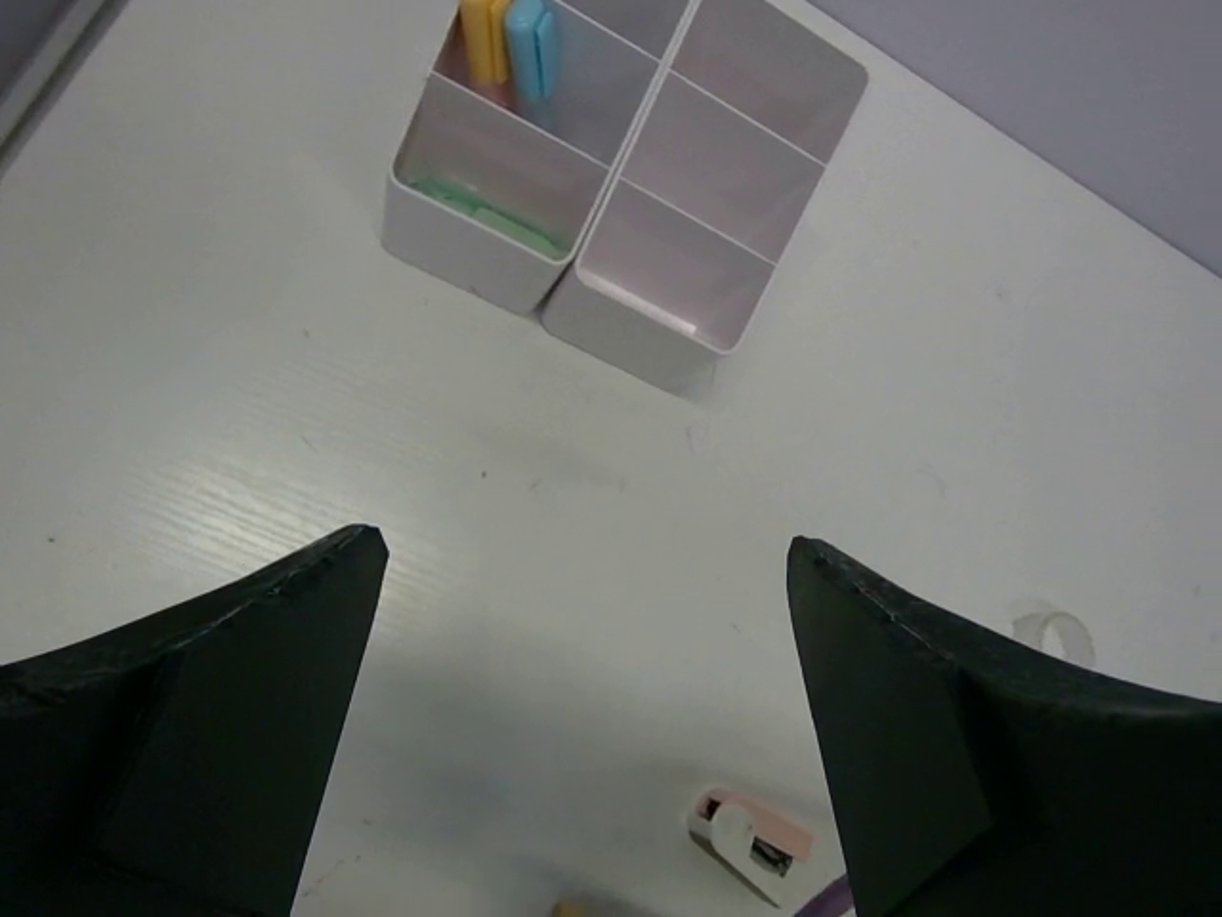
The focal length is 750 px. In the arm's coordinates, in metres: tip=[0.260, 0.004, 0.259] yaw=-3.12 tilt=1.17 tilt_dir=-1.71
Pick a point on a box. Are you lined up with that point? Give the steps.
Box: at (650, 344)
Where the gripper would land, going straight down: (421, 615)
Error right in the picture ≈ 0.103 m
Error up in the picture ≈ 0.141 m
Picture right, in the arm's axes = (cos(yaw), sin(yaw)) = (cos(-3.12), sin(-3.12)) = (-1.000, -0.022)
Picture up, in the arm's axes = (-sin(yaw), cos(yaw)) = (0.022, -1.000)
Move = error right * picture right + error up * picture up = 0.103 * (-1.000, -0.022) + 0.141 * (0.022, -1.000) = (-0.100, -0.143) m
Target = tip + move = (0.260, 0.004) + (-0.100, -0.143) = (0.160, -0.139) m
Distance to move = sqrt((-0.100)^2 + (-0.143)^2) = 0.174 m
Lined up (within 0.02 m)? 0.174 >= 0.02, so no
